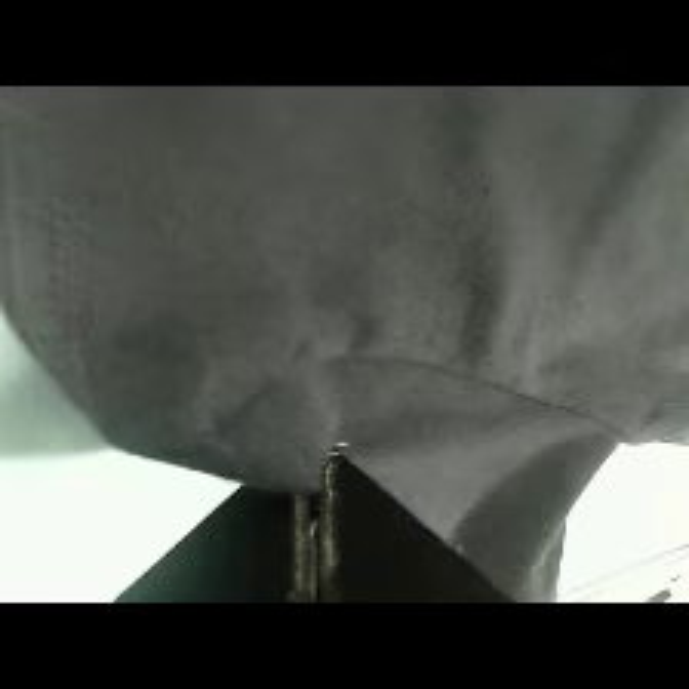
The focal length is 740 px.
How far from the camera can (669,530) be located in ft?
1.332
